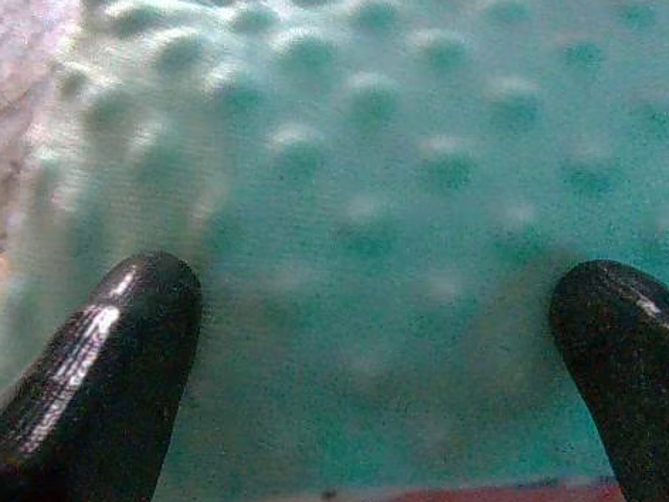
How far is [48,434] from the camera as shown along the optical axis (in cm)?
6.5

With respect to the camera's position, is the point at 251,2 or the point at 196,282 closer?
the point at 196,282

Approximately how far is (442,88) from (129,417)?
0.261 feet

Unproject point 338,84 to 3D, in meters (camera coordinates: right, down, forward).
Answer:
(0.001, -0.032, 0.110)

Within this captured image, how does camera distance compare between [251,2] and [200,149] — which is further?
[251,2]

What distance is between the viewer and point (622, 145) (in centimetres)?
10.7

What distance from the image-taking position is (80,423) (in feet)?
0.21

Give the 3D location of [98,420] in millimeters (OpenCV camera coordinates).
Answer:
(-27, 20, 67)

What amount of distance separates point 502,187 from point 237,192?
0.156 ft

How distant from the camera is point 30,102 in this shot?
731 millimetres

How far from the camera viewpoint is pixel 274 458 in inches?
3.96

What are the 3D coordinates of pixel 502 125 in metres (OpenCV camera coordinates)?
(0.032, -0.023, 0.107)

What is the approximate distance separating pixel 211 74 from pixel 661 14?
0.10 metres

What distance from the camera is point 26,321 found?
10.6cm

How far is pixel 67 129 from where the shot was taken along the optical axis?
117 millimetres

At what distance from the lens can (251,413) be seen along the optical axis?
9.8 centimetres

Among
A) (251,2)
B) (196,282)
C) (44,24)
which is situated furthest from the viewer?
(44,24)

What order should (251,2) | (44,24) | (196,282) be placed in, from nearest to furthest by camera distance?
1. (196,282)
2. (251,2)
3. (44,24)

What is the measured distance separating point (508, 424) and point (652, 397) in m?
0.03

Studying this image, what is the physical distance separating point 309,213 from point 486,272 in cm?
3.3

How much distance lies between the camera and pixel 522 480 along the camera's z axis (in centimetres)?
10.3

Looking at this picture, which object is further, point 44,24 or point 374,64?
point 44,24
